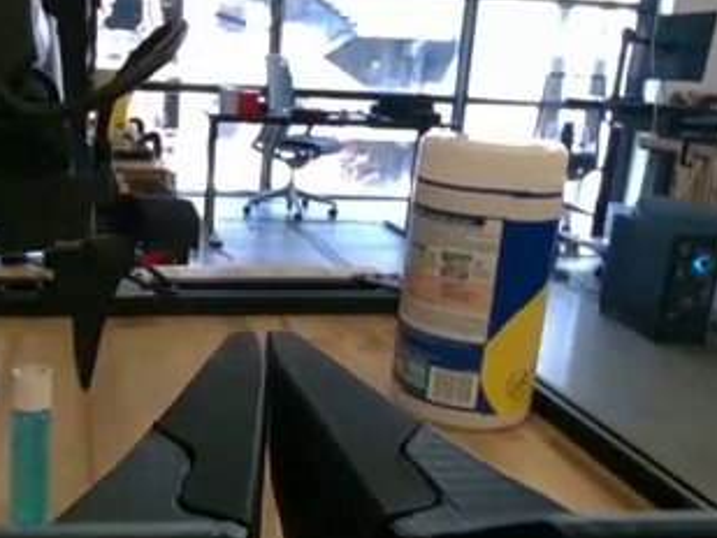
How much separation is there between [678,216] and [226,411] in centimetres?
342.8

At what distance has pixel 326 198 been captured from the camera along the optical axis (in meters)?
4.72

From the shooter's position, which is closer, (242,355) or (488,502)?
(488,502)

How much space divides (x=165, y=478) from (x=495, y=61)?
17.158 feet

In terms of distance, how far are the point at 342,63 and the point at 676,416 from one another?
2.96 m

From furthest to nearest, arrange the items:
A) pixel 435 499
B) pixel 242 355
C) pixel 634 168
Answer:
pixel 634 168 → pixel 242 355 → pixel 435 499

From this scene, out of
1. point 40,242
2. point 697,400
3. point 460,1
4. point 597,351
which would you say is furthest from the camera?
point 460,1

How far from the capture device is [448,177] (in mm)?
544

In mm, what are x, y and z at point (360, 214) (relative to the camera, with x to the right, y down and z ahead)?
(-7, -342, 4807)

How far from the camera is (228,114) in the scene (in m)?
4.41

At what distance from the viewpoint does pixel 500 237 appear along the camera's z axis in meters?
0.54

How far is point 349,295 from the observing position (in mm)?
813

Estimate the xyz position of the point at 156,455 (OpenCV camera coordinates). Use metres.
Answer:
(-0.018, 0.017, 0.067)

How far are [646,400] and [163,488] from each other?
2.87 meters

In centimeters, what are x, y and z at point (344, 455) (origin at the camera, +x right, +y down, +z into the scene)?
(-0.2, 1.7, 7.2)

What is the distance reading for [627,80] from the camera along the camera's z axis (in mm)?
4239

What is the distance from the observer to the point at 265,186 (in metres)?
4.59

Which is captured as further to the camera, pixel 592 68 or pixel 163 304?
pixel 592 68

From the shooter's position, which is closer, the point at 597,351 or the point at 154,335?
the point at 154,335

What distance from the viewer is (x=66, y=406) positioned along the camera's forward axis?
527mm

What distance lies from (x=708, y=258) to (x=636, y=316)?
0.34m

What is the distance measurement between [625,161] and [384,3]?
5.530 feet

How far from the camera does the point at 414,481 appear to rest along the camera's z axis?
67 millimetres
